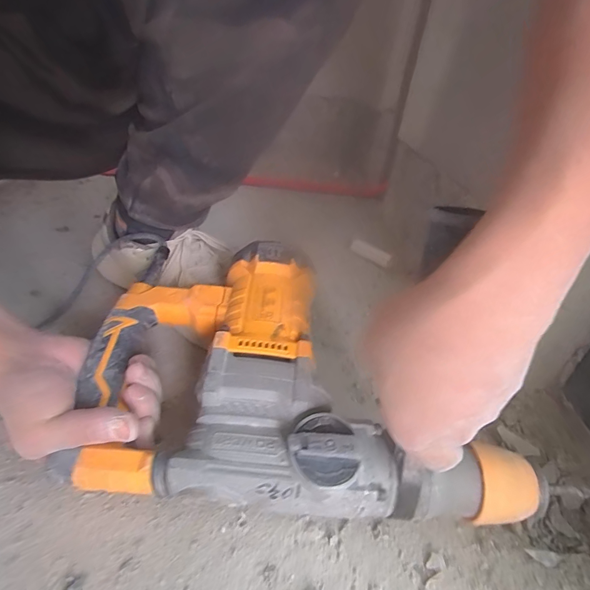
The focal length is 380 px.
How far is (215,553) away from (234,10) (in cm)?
36.4

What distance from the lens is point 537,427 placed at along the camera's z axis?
0.398 meters

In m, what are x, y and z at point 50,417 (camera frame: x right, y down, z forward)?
(-0.167, 0.084, 0.261)

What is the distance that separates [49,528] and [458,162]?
0.613 meters

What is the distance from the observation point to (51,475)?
0.842 feet

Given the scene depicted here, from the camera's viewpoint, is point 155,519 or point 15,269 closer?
point 155,519

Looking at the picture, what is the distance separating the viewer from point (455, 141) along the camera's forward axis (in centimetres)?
56.1

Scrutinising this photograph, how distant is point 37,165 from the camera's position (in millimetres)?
407

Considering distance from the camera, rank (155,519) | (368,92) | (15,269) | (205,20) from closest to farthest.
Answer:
1. (205,20)
2. (155,519)
3. (15,269)
4. (368,92)

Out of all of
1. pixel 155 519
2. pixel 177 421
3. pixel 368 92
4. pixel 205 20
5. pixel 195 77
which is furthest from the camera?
pixel 368 92

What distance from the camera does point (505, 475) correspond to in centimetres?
27.7

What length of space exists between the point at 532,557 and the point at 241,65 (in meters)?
0.427

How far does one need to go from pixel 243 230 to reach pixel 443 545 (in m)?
0.633

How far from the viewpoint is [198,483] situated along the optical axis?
0.254m

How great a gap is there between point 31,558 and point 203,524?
0.115m

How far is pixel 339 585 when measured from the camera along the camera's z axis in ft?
0.898

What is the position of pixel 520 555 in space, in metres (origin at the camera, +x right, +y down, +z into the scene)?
(0.180, 0.207, 0.303)

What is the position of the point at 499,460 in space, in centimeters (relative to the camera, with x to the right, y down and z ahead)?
(15.2, 12.4, 28.4)

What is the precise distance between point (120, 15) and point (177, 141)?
8.6 centimetres

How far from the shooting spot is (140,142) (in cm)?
33.5

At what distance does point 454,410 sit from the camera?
0.191 meters

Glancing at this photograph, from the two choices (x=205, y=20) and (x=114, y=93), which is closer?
(x=205, y=20)

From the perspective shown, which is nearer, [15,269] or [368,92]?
[15,269]
